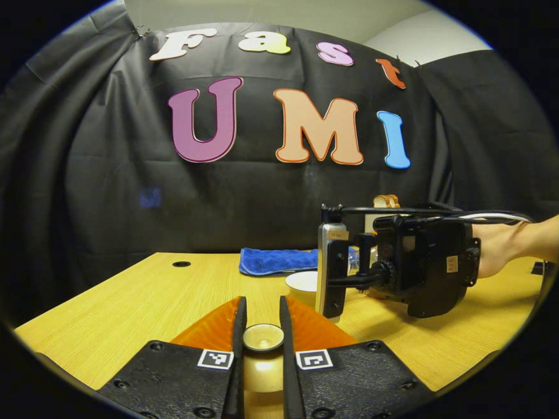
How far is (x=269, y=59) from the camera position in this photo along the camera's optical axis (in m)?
0.606

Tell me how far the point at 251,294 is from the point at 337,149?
58.0cm

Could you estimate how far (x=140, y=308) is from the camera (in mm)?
230

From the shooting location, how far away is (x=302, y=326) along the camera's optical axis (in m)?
0.101

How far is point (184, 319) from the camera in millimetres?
229

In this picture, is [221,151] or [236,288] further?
[221,151]

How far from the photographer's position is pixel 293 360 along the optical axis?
0.216 ft

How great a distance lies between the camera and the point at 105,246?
0.488 metres

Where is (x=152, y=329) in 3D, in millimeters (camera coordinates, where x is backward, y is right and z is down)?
(-183, -163, 182)

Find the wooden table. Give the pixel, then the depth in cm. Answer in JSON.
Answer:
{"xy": [144, 301], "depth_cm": 25.7}

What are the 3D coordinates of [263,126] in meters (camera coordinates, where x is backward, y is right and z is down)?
(-0.613, -0.049, -0.310)

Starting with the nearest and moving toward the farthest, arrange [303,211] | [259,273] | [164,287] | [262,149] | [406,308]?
[406,308] → [164,287] → [259,273] → [262,149] → [303,211]

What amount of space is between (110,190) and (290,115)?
67.4 centimetres

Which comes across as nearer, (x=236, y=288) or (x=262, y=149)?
(x=236, y=288)

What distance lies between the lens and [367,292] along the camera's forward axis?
323mm

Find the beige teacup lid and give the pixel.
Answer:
(263,337)

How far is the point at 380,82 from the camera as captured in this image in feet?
2.331

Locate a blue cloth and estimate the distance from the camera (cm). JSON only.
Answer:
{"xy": [277, 260], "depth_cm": 45.9}

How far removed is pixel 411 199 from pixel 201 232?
0.847 m

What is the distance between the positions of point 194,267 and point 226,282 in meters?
0.151
